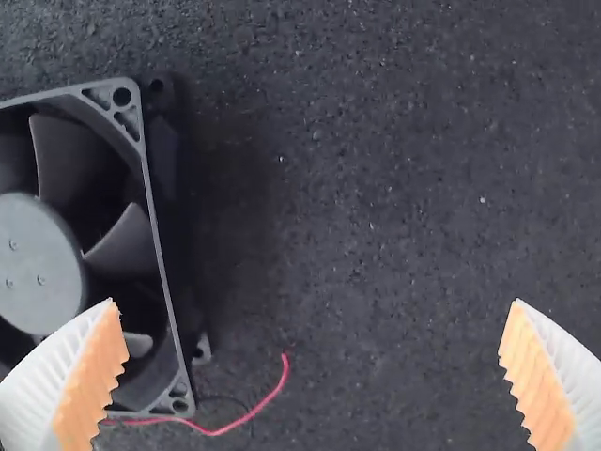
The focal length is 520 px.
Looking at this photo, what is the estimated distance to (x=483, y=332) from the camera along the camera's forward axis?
16.3cm

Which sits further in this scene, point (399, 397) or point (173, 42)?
point (399, 397)

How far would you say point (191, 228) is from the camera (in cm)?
15.1

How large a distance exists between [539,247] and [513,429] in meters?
0.079

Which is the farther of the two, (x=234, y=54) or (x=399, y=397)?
(x=399, y=397)

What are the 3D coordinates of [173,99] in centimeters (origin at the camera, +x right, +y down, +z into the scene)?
(-3.8, -3.9, 13.8)

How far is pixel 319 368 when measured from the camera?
16.7cm

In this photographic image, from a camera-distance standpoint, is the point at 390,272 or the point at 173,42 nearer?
the point at 173,42

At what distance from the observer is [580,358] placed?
0.326ft

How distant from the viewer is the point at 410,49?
0.439 feet

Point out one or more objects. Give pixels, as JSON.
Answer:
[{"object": "thin red wire", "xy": [250, 414]}]

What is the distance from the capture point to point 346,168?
145mm

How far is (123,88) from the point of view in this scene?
108mm

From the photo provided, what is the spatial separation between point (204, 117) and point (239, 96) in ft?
0.039

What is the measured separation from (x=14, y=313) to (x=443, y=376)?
5.59 inches

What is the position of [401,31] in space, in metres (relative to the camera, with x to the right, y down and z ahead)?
(0.026, -0.057, 0.132)

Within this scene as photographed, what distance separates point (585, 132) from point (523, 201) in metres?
0.033

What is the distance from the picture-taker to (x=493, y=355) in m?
0.166
